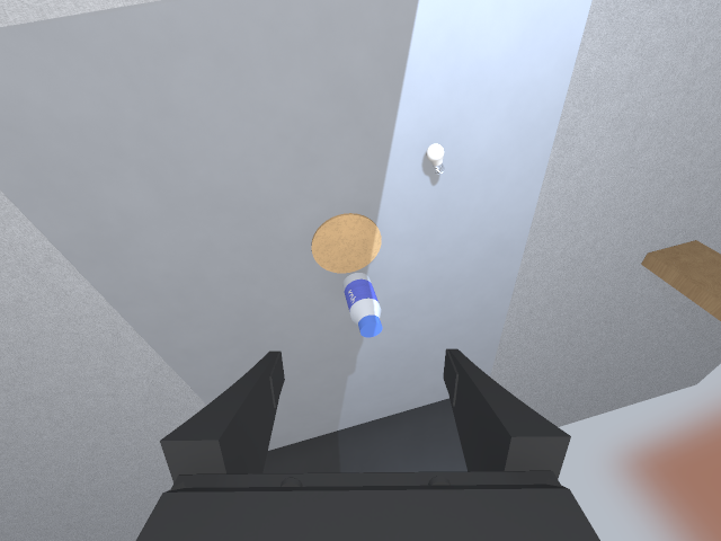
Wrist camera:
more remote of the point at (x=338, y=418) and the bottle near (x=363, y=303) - The point at (x=338, y=418)
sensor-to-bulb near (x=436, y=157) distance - 366mm
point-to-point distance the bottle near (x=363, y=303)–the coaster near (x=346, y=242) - 84mm
